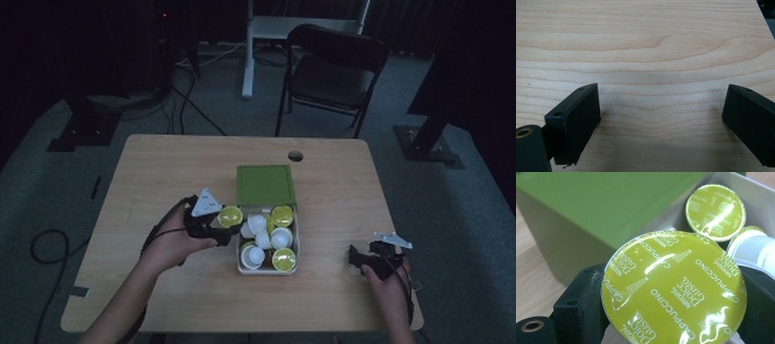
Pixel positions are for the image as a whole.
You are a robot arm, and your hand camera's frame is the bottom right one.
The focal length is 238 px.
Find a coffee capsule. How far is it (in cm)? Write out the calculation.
Pixel: (674, 292)
Opposite edges: (601, 294), (746, 294)
Size in pixels = 746 - 601 = 145 px
Real size ~ 5.0 cm
Depth = focal length * real size / size in pixels = 238 * 5.0 / 145 = 8.2 cm
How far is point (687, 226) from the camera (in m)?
0.225
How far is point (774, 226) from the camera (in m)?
0.206
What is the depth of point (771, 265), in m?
0.177
